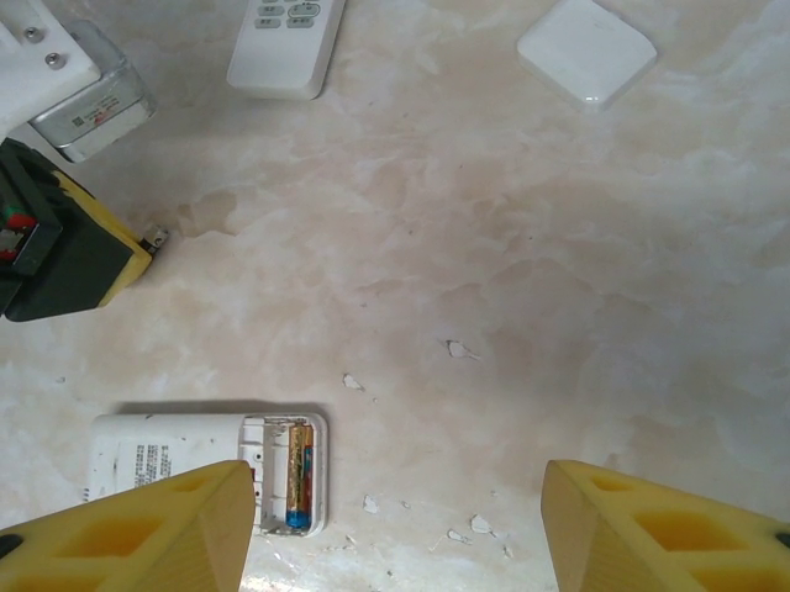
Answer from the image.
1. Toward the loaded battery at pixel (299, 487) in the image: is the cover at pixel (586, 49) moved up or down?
down
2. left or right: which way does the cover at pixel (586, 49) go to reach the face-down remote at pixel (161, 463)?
left
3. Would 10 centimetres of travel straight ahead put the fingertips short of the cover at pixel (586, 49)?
yes
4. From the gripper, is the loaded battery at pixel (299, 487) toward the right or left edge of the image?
left
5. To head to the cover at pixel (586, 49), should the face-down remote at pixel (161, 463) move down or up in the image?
up
